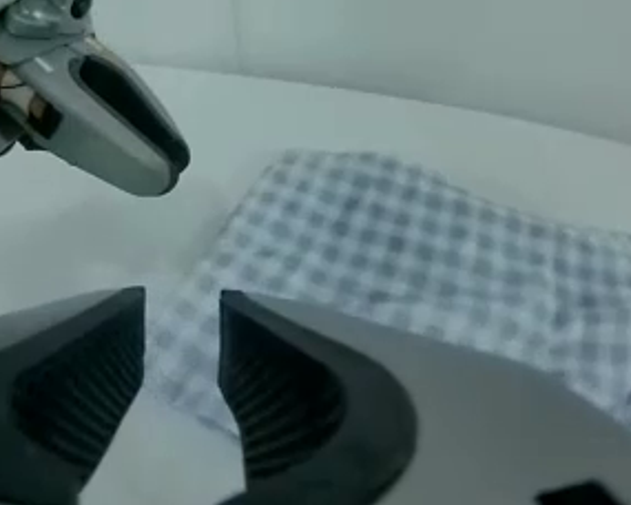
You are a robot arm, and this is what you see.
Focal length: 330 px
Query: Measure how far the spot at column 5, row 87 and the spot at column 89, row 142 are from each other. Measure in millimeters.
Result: 53 millimeters
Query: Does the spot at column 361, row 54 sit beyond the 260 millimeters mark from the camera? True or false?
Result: True
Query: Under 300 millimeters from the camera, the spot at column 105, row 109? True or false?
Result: True
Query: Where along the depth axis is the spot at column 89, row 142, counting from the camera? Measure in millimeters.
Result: 131 millimeters
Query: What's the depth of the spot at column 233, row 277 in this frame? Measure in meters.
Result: 0.251 meters
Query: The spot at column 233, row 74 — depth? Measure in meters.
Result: 0.579 meters
